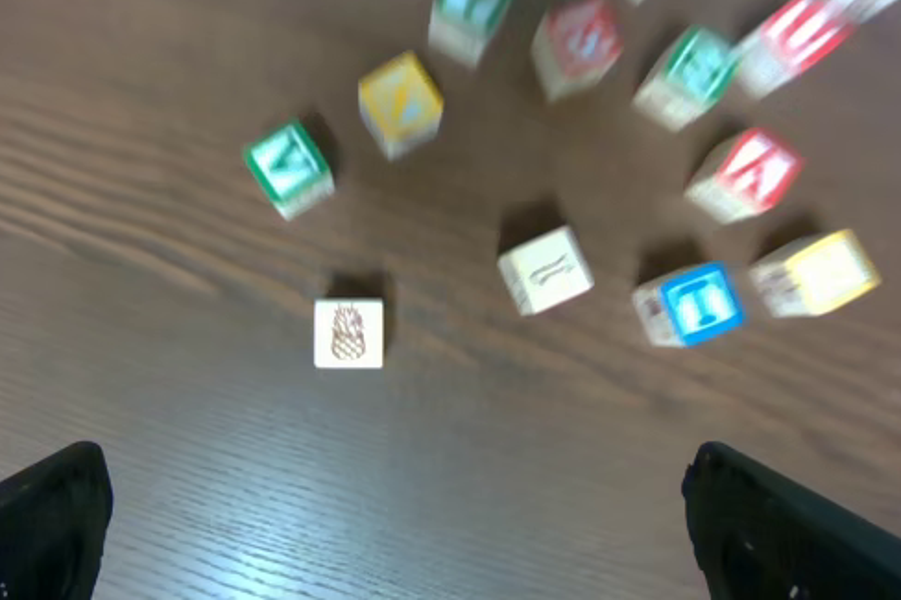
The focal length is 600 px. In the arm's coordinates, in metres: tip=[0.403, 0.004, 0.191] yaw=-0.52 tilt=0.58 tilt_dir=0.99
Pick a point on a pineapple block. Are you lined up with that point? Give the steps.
Pineapple block: at (348, 320)
Spot straight below the gripper: (371, 387)
Offset right in the picture ≈ -0.012 m
Offset up in the picture ≈ 0.032 m
Picture right, in the arm's axes = (cos(yaw), sin(yaw)) = (cos(-0.52), sin(-0.52)) = (0.868, -0.497)
Picture up, in the arm's axes = (-sin(yaw), cos(yaw)) = (0.497, 0.868)
Move = offset right × picture right + offset up × picture up = -0.012 × (0.868, -0.497) + 0.032 × (0.497, 0.868) = (0.005, 0.034) m
Goal = tip + move = (0.403, 0.004) + (0.005, 0.034) = (0.408, 0.038) m
Length of the move = √(0.005² + 0.034²) = 0.034 m
Lined up (within 0.02 m)? 0.034 ≥ 0.02, so no
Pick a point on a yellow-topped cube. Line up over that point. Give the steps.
Yellow-topped cube: at (401, 104)
Spot straight below the gripper: (371, 387)
Offset right in the picture ≈ 0.012 m
Offset up in the picture ≈ 0.132 m
Picture right, in the arm's axes = (cos(yaw), sin(yaw)) = (cos(-0.52), sin(-0.52)) = (0.868, -0.497)
Picture up, in the arm's axes = (-sin(yaw), cos(yaw)) = (0.497, 0.868)
Move = offset right × picture right + offset up × picture up = 0.012 × (0.868, -0.497) + 0.132 × (0.497, 0.868) = (0.076, 0.109) m
Goal = tip + move = (0.403, 0.004) + (0.076, 0.109) = (0.479, 0.113) m
Length of the move = √(0.076² + 0.109²) = 0.133 m
Lined up before the move (within 0.02 m)? 0.133 ≥ 0.02, so no
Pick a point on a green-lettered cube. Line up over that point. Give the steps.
Green-lettered cube: at (287, 163)
Spot straight below the gripper: (371, 387)
Offset right in the picture ≈ -0.041 m
Offset up in the picture ≈ 0.103 m
Picture right, in the arm's axes = (cos(yaw), sin(yaw)) = (cos(-0.52), sin(-0.52)) = (0.868, -0.497)
Picture up, in the arm's axes = (-sin(yaw), cos(yaw)) = (0.497, 0.868)
Move = offset right × picture right + offset up × picture up = -0.041 × (0.868, -0.497) + 0.103 × (0.497, 0.868) = (0.016, 0.110) m
Goal = tip + move = (0.403, 0.004) + (0.016, 0.110) = (0.419, 0.114) m
Length of the move = √(0.016² + 0.110²) = 0.111 m
Lined up before the move (within 0.02 m)? 0.111 ≥ 0.02, so no
